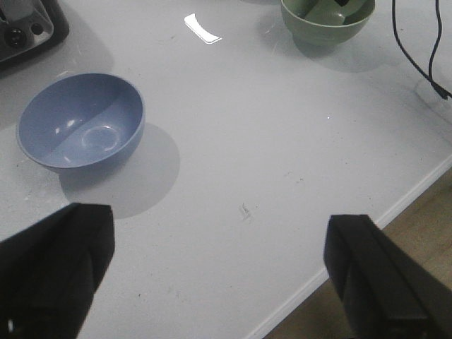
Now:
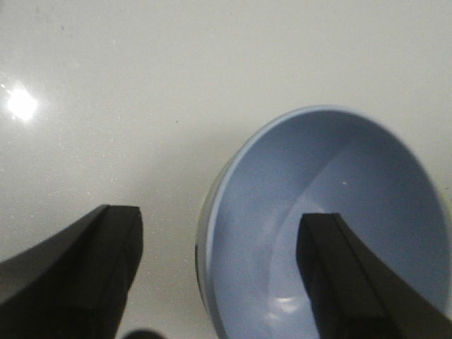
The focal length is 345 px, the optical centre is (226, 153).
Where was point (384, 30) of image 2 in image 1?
[297, 68]
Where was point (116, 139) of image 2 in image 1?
[159, 114]
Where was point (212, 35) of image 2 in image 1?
[208, 73]
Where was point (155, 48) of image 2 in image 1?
[180, 79]
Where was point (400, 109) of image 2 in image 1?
[307, 100]
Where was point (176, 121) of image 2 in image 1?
[189, 107]
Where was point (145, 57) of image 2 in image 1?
[175, 83]
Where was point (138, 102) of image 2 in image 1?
[171, 100]
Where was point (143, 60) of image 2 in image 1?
[174, 84]
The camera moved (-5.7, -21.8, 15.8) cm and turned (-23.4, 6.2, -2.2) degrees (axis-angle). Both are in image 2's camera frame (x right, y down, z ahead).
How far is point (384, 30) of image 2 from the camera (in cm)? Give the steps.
Match in image 1: (297, 68)
Lens distortion: small
Corrected for the turn = (297, 68) rotated by (23.4, -6.2, 2.2) degrees = (276, -103)
Disparity in y = -103 - 30 = -133 px
Pixels from centre = -103 - 153 = -256 px
Depth = (focal length * move down - pixels from centre * move ahead) / disparity = (345 * (-21.8) - (-256) * 15.8) / (-133) = (-7521 - (-4044.8)) / (-133) = -3476.2 / (-133) = 26.1 cm
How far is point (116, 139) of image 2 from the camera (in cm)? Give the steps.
Match in image 1: (159, 114)
Lens distortion: small
Corrected for the turn = (159, 114) rotated by (23.4, -6.2, 2.2) degrees = (110, -53)
Disparity in y = -53 - 139 = -192 px
Pixels from centre = -53 - 153 = -206 px
Depth = (focal length * move down - pixels from centre * move ahead) / disparity = (345 * (-21.8) - (-206) * 15.8) / (-192) = (-7521 - (-3254.8)) / (-192) = -4266.2 / (-192) = 22.2 cm
